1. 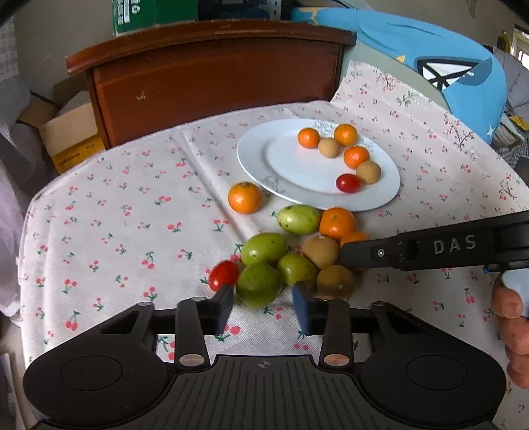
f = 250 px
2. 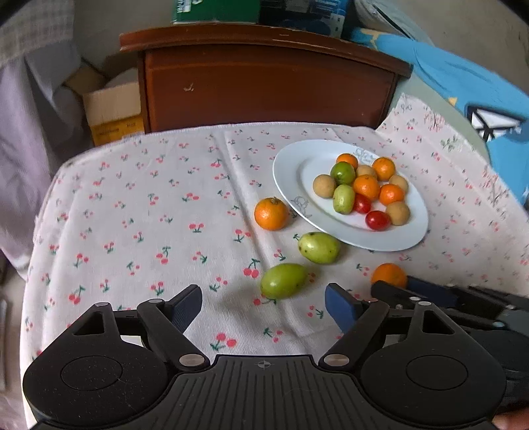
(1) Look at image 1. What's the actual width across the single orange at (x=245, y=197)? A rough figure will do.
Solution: ~3 cm.
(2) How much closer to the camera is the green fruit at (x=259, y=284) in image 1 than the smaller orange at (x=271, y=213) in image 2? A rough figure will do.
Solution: 6 cm.
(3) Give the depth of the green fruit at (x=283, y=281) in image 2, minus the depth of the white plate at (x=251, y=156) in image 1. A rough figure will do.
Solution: -11 cm.
